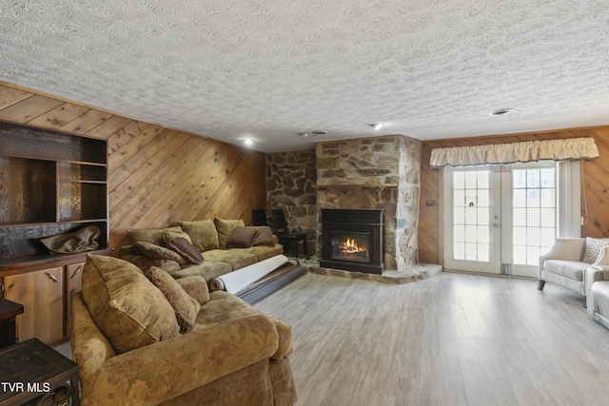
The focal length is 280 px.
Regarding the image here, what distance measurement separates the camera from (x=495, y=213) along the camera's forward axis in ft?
15.7

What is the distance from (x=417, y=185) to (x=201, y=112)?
3.80m

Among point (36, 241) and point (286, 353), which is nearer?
point (286, 353)

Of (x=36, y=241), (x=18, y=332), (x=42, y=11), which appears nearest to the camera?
(x=42, y=11)

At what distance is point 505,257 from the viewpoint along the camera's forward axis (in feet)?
15.5

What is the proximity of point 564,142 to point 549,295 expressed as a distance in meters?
2.25

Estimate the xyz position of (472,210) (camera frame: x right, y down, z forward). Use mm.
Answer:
(2920, 132, 4934)

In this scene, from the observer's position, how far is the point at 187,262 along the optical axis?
3.51m

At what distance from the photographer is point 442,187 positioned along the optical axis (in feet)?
16.7

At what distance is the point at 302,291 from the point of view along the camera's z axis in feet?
13.4

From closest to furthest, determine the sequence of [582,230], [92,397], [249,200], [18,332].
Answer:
[92,397]
[18,332]
[582,230]
[249,200]

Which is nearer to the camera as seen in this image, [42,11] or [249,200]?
[42,11]

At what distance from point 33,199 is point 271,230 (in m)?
3.45

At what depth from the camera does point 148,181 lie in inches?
154

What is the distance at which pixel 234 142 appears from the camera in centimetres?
525

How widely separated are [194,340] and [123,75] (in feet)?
7.34

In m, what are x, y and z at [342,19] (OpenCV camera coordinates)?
(0.22, -1.06, 1.64)

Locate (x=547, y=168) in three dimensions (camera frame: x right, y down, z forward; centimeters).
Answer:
(384, -54, 448)

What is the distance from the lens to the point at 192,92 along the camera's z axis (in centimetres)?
281

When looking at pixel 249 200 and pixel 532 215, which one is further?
pixel 249 200

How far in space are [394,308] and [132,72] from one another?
361 centimetres

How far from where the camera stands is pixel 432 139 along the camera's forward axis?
16.6 feet

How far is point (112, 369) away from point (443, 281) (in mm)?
4475
